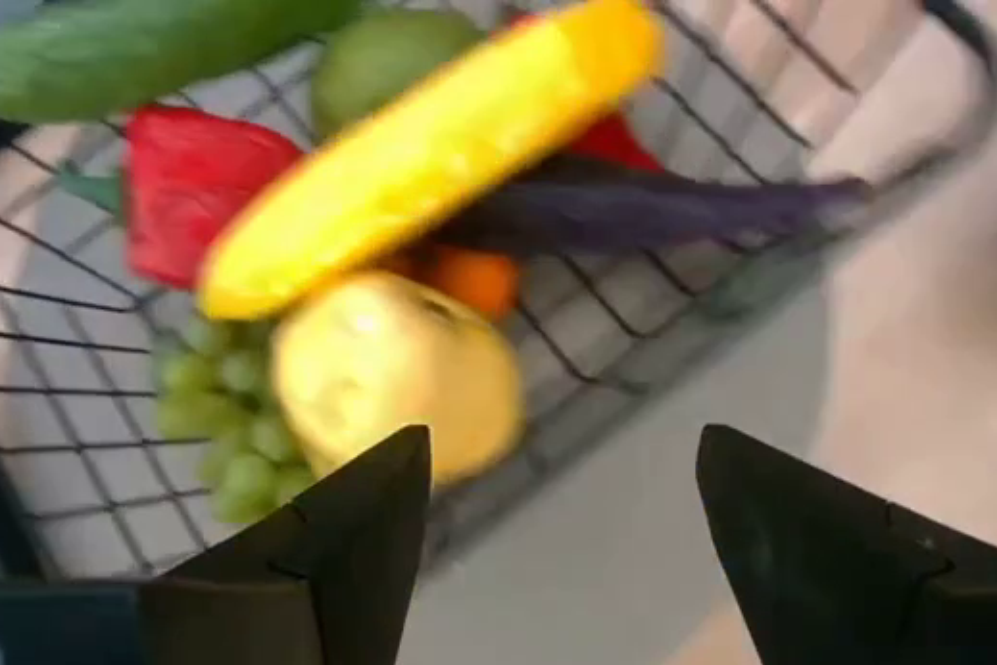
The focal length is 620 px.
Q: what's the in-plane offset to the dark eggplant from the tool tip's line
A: 40mm right; 30mm up.
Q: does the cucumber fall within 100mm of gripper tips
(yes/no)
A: No.
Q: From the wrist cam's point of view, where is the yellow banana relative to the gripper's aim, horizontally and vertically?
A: 31mm left; 50mm up.
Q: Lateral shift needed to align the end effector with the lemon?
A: 37mm left.
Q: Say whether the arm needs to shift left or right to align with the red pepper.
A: Left.
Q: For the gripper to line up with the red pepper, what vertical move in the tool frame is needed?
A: 40mm up.
